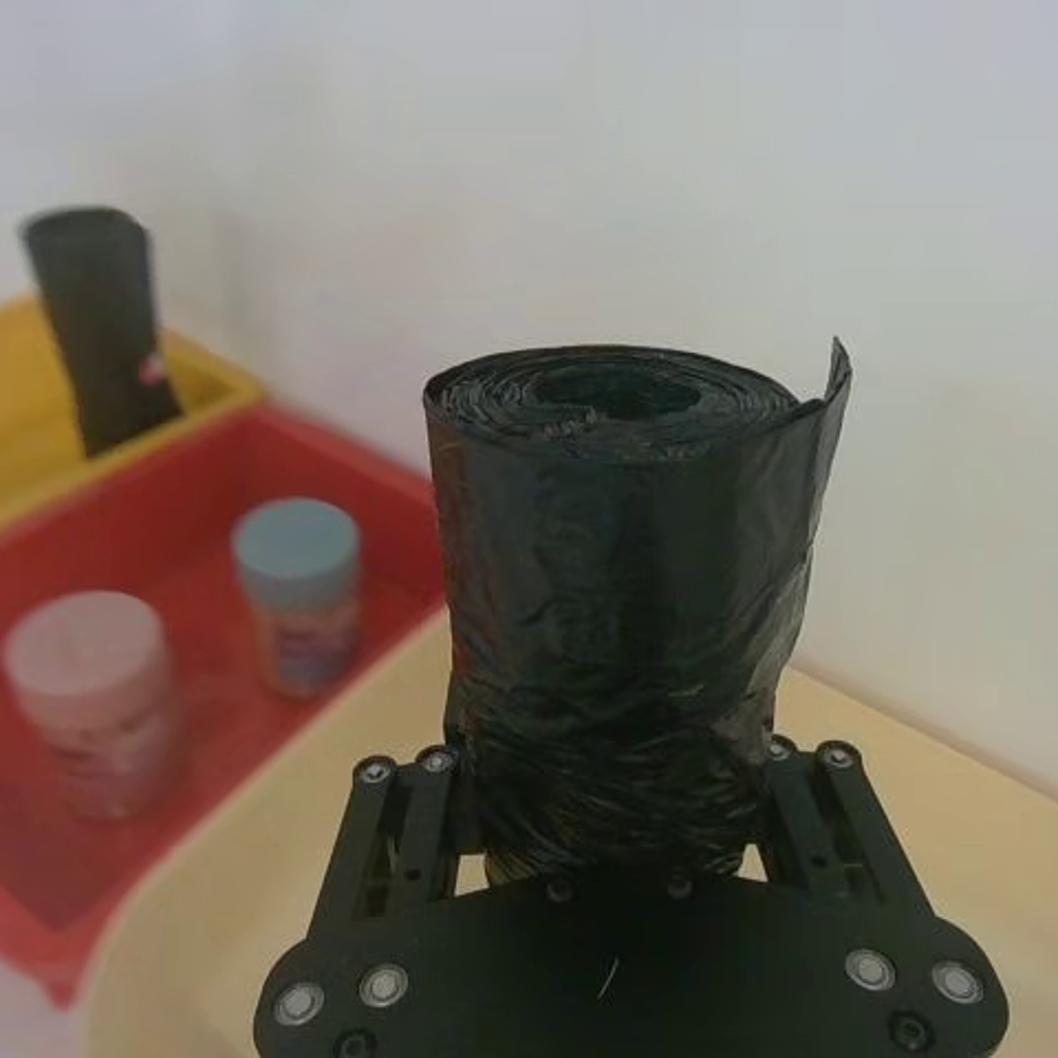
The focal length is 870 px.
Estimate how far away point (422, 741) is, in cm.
35.7
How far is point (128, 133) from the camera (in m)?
0.445
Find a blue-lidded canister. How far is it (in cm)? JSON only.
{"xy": [294, 545], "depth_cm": 35.2}
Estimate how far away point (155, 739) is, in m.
0.322
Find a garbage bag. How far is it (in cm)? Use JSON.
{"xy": [629, 494], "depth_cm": 9.5}
